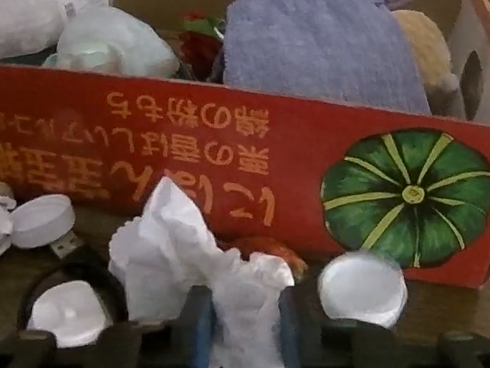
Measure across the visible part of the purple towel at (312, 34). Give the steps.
Actual size ≈ 9.9 cm
Edge pixels: (227, 22), (410, 48)
Apparent size = sqrt((410 - 227)^2 + (48 - 22)^2) = 185 px
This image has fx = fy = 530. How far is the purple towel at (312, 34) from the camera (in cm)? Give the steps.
Depth = focal length * actual size / apparent size = 530 * 9.9 / 185 = 28.4 cm
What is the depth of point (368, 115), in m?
0.161
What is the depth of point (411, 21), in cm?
29.4
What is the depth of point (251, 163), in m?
0.184
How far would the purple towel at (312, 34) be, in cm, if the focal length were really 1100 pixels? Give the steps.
Depth = focal length * actual size / apparent size = 1100 * 9.9 / 185 = 58.9 cm
